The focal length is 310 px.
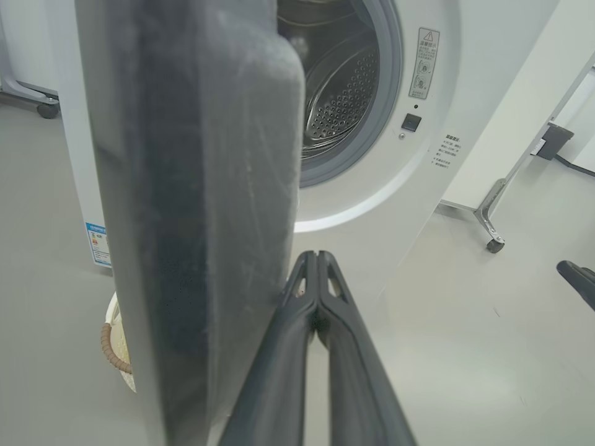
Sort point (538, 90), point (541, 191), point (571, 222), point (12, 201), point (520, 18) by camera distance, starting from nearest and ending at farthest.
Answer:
point (520, 18), point (12, 201), point (538, 90), point (571, 222), point (541, 191)

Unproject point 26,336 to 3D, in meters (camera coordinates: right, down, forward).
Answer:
(-0.467, 0.196, 0.536)

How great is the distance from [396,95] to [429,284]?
671mm

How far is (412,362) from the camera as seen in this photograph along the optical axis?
2.224ft

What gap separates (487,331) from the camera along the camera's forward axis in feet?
2.66

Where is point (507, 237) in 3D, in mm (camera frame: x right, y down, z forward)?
(917, 65, 1274)

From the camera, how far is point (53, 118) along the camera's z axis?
44.12 inches

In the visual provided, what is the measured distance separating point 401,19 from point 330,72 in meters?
0.33

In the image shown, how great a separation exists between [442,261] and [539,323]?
0.33 meters

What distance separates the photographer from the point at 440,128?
1.348ft

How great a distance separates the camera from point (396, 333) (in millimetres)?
731

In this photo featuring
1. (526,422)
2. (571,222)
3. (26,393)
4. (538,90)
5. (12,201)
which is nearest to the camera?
(26,393)

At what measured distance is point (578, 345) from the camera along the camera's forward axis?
84.8 cm

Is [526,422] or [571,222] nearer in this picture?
[526,422]

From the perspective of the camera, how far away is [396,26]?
1.173ft

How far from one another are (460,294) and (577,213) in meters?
1.52

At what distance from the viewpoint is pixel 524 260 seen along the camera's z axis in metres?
1.16

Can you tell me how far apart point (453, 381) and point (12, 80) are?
164.1 centimetres

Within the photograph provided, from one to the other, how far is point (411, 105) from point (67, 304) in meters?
0.70

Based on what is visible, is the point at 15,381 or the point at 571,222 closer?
the point at 15,381

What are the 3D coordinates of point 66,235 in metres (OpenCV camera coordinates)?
(-0.535, 0.028, 0.724)

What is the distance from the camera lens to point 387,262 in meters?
0.57
